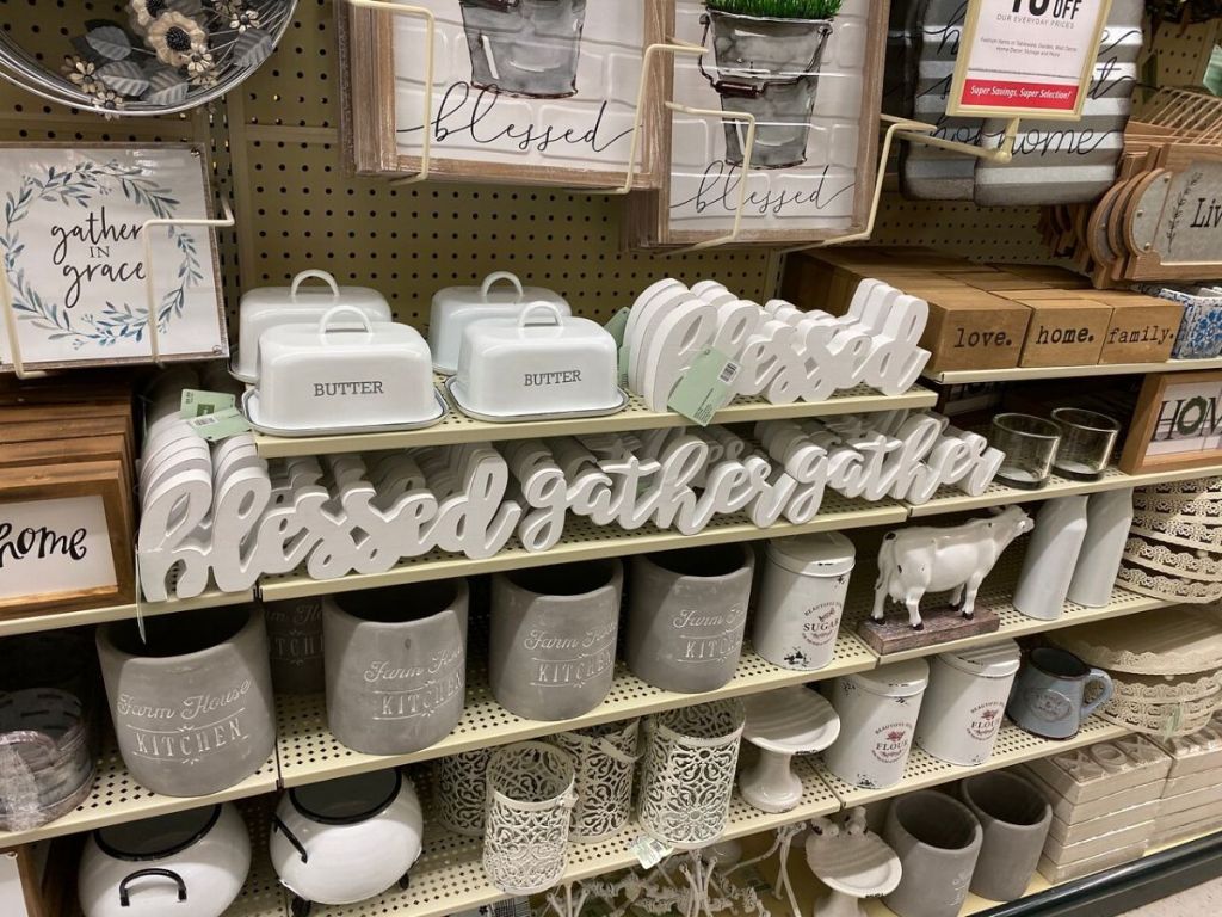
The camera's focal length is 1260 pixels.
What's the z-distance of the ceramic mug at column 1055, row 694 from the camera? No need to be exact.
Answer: About 162 cm.
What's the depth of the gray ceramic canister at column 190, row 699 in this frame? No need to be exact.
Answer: About 113 cm.
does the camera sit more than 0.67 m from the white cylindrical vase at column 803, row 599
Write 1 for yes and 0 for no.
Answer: 1
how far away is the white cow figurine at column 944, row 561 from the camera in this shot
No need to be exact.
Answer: About 142 cm.
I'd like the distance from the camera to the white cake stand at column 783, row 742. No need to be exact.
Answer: About 145 cm.
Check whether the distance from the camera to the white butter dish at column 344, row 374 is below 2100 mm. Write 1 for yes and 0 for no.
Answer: 1
